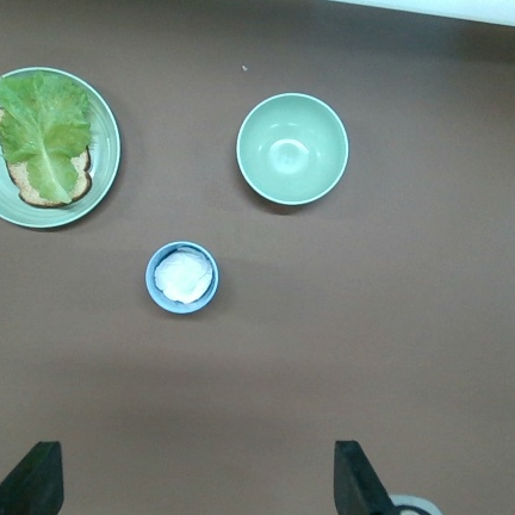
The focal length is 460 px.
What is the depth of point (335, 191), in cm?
61.4
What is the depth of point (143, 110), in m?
0.603
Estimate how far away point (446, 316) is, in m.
0.624
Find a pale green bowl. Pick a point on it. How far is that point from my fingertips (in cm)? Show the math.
Where the fingertips would meet: at (200, 451), depth ≈ 16.4 cm
Pale green bowl: at (292, 147), depth ≈ 59.8 cm
Ahead = object depth - fingertip depth = 59.8 - 16.4 = 43.4 cm
Right of the fingertips ≈ 9.3 cm
Down from the fingertips ≈ -23.0 cm
Straight-line distance = √(ahead² + right² + down²) = √(43.4² + 9.3² + (-23.0)²) = 50.0 cm
